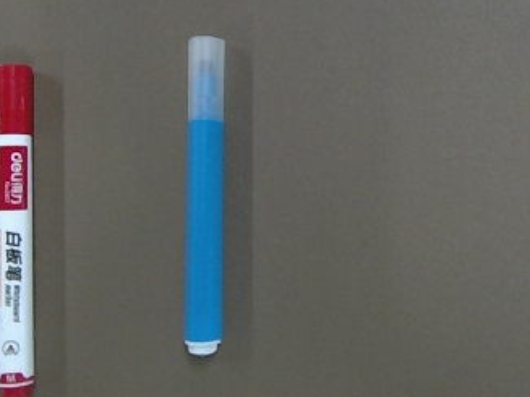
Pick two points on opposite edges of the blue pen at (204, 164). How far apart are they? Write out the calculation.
Real span ~ 13.3 cm
Edge pixels: (202, 355), (206, 36)
Span in pixels = sqrt((206 - 202)**2 + (355 - 36)**2) = 319 px
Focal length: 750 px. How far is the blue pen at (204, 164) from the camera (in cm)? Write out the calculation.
Distance = focal length * real span / span in pixels = 750 * 13.3 / 319 = 31.3 cm
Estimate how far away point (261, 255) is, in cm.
31.9
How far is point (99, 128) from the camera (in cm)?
33.2
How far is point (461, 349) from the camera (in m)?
0.305
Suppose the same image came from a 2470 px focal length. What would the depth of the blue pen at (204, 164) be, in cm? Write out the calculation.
Distance = focal length * real span / span in pixels = 2470 * 13.3 / 319 = 103.0 cm
